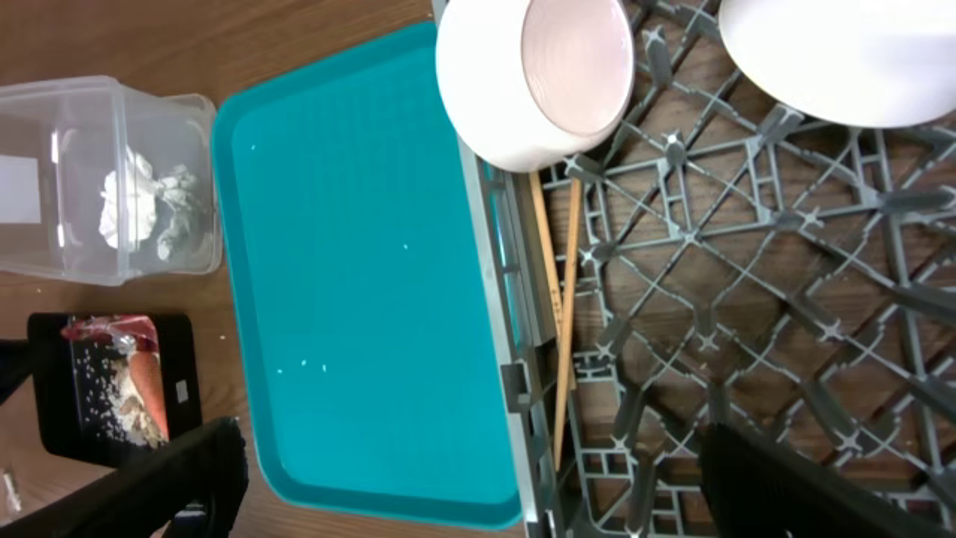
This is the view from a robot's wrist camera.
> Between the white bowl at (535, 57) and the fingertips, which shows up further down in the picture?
In the picture, the fingertips appear further down.
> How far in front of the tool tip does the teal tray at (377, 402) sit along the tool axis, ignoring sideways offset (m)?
Looks like 0.279 m.
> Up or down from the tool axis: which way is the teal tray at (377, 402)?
Go down.
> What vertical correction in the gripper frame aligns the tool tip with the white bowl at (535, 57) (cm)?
Move 6.6 cm up.
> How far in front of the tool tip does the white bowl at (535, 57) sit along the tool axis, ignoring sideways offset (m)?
Looks like 0.185 m.
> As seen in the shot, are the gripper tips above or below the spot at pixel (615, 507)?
The gripper tips appear above the spot at pixel (615, 507) in the shot.
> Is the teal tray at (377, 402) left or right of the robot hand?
Left, that's it.
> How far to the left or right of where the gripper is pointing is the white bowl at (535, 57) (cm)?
My estimate is 2.9 cm right.
